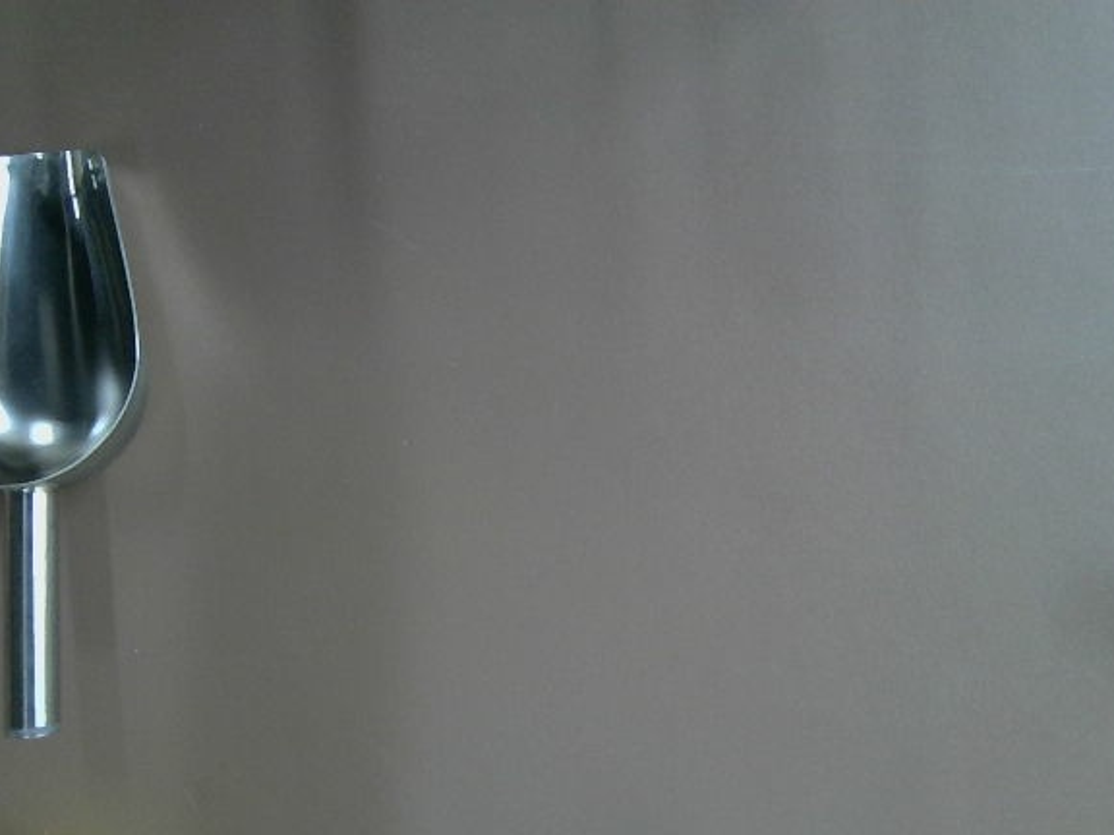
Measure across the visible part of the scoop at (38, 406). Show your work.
Physical size ≈ 24.2 cm
Opposite edges: (38, 153), (38, 735)
Size in the image = 735 − 153 = 582 px
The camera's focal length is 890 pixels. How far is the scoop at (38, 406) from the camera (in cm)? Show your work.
Distance from the camera = focal length × physical size ÷ size in the image = 890 × 24.2 ÷ 582 = 37.0 cm
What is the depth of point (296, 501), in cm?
38.4
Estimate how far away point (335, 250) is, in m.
0.380
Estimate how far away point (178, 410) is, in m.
0.384
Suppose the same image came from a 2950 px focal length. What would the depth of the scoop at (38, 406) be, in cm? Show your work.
Distance from the camera = focal length × physical size ÷ size in the image = 2950 × 24.2 ÷ 582 = 122.7 cm
